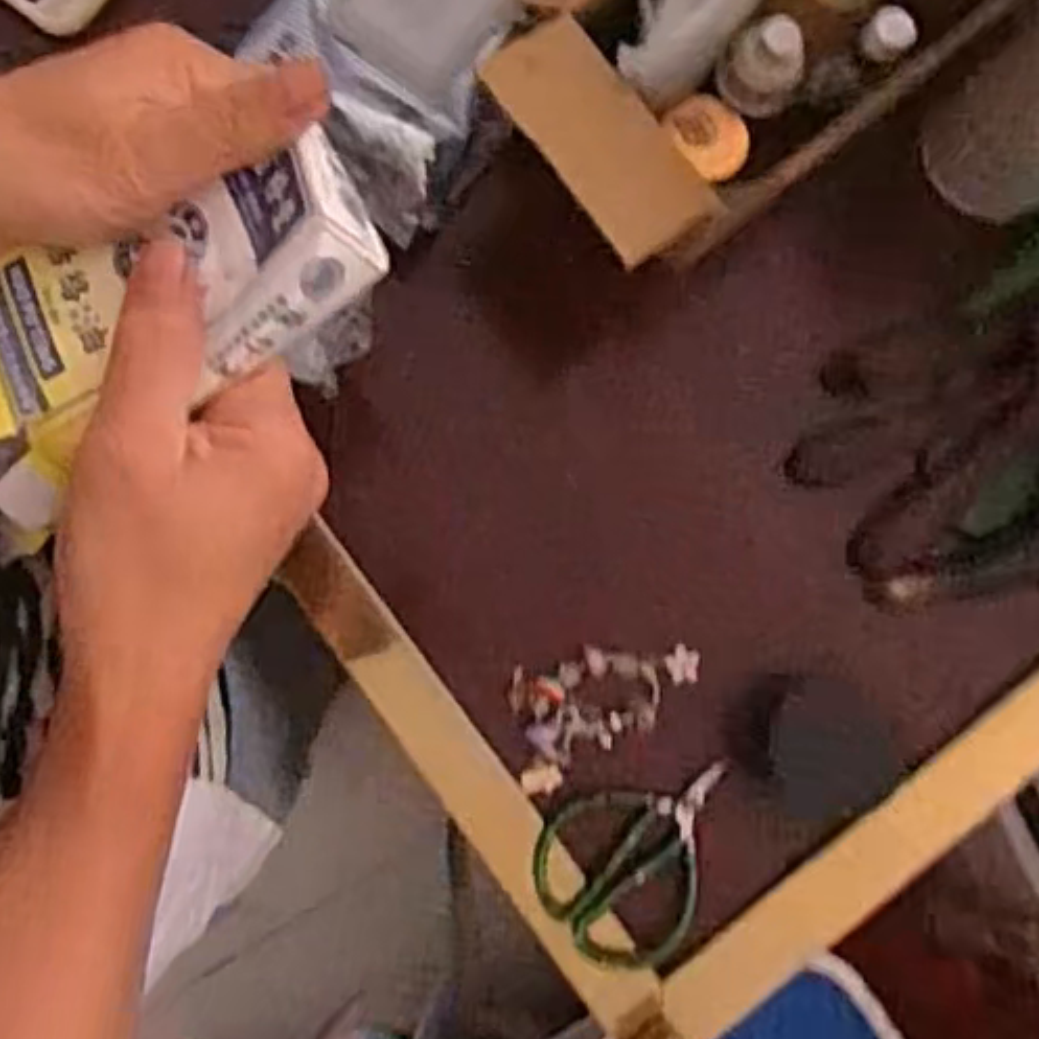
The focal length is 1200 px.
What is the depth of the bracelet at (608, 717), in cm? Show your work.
Edges: (518, 777), (699, 655)
Actual size ≈ 9.1 cm
Size in the image = √((699 - 518)² + (777 - 655)²) = 218 px
Distance from the camera = focal length × actual size / size in the image = 1200 × 9.1 / 218 = 50.1 cm
